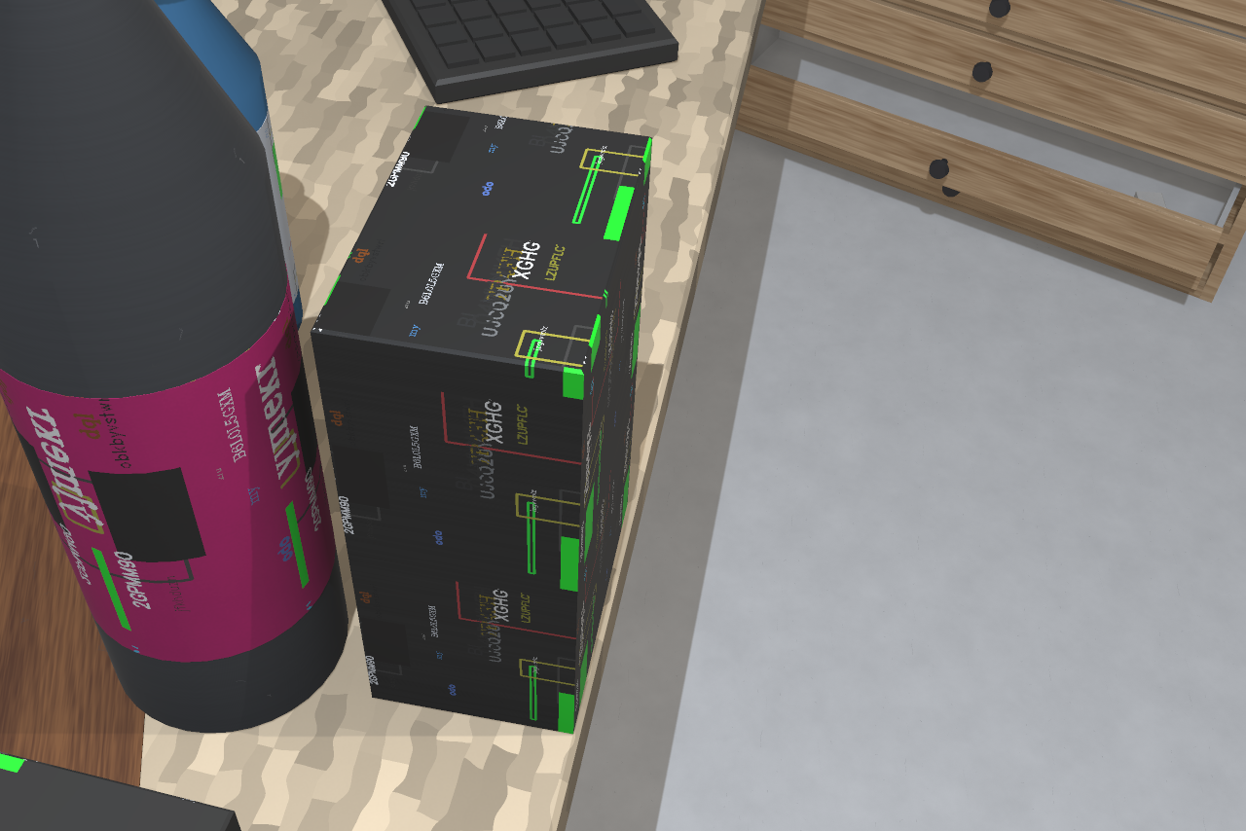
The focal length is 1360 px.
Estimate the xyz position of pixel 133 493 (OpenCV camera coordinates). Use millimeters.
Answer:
(-123, 20, 342)

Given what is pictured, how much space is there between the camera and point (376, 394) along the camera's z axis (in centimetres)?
33.3

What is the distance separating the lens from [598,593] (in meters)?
0.438

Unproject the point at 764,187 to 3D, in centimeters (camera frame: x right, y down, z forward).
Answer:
(21.8, -35.2, 209.0)

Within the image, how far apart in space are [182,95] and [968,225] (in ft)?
6.132

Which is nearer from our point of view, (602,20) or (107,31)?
(107,31)

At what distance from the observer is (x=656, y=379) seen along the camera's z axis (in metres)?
0.544

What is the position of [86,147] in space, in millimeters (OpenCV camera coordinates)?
(-112, -56, 282)

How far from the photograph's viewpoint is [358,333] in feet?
1.051

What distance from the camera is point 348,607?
46.1 cm

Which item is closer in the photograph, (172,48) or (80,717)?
(172,48)

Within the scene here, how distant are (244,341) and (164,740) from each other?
0.162 meters

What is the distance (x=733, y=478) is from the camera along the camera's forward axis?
1673mm

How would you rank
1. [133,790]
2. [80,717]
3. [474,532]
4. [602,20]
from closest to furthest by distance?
[133,790] → [474,532] → [80,717] → [602,20]

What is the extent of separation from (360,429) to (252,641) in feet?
0.308

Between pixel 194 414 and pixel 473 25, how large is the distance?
0.415 m

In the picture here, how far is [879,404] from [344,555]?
4.490 ft

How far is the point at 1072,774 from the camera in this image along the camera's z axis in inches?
55.48

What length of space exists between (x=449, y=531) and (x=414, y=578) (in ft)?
0.088

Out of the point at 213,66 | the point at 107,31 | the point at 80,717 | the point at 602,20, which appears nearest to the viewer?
the point at 107,31

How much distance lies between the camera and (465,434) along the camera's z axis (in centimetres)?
33.7

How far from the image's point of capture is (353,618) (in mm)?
459
